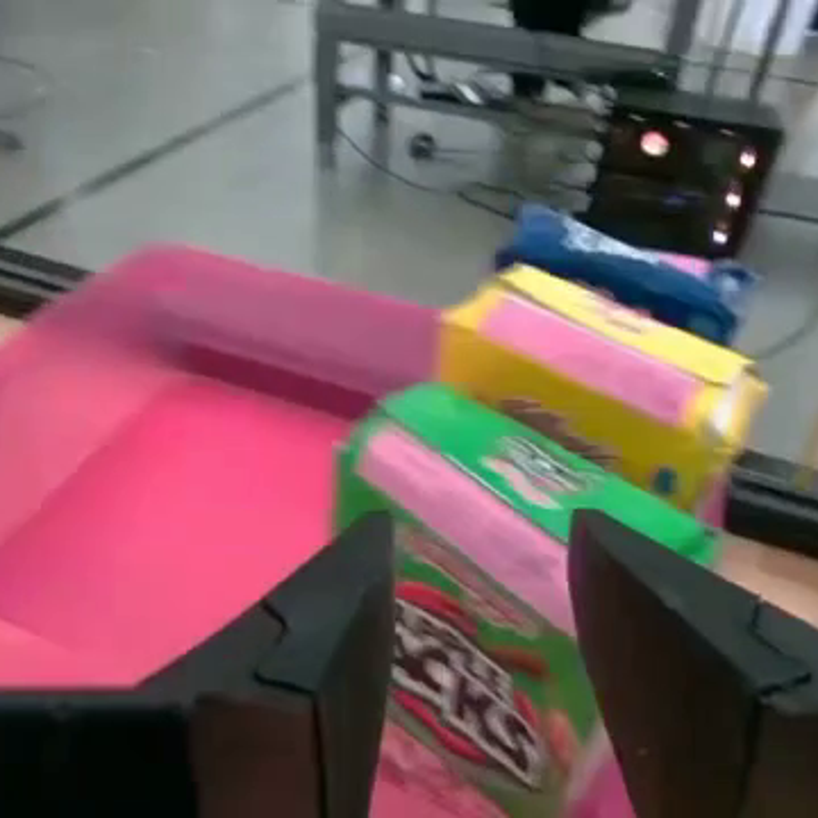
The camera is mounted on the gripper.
- Moving forward 0.8 in along where it's aimed, does the hand stay short of the green carton at (485, 614)? Write 1 for yes and 0 for no.
- 1
- To point the jaws dead-on at the green carton at (485, 614), how much should they move horizontally and vertically in the gripper frame? In inches, please. Reply in plain English.
- It needs 0.2 in to the right and 1.4 in down.
